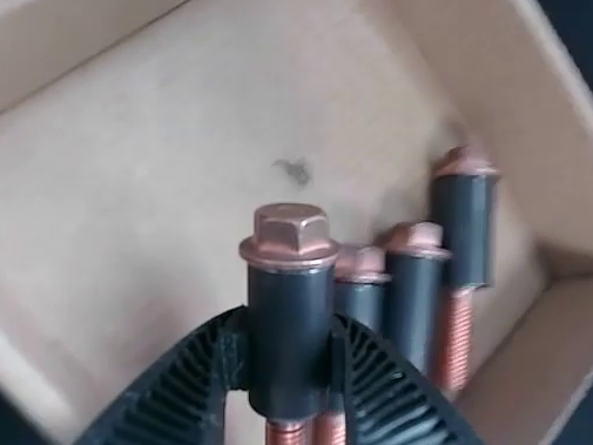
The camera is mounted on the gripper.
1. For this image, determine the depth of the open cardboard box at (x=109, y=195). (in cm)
15.4
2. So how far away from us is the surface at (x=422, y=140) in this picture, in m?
0.202
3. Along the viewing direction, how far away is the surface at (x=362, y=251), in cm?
17.0
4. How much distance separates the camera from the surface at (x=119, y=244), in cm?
15.3
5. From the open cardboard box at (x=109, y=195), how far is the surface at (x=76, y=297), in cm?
3.0
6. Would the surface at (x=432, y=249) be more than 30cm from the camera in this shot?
no
